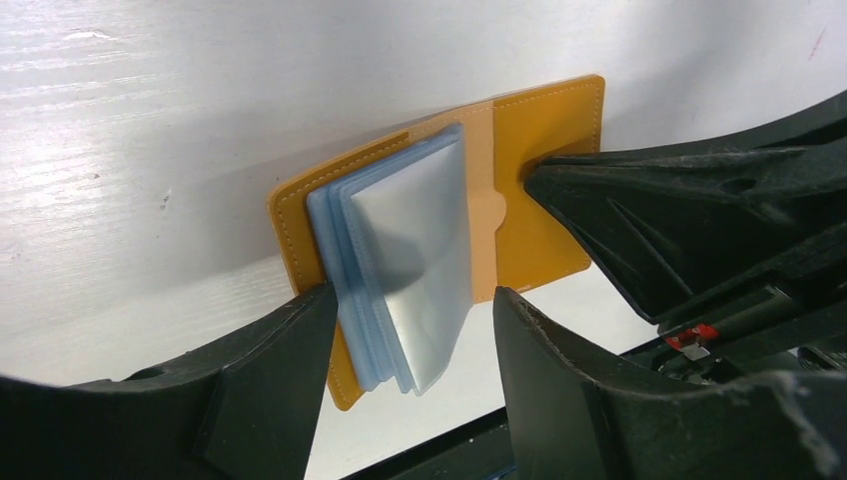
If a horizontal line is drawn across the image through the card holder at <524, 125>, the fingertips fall below it.
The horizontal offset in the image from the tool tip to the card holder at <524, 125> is 0.045 metres to the right.
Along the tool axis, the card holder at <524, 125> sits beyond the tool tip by 0.078 metres.
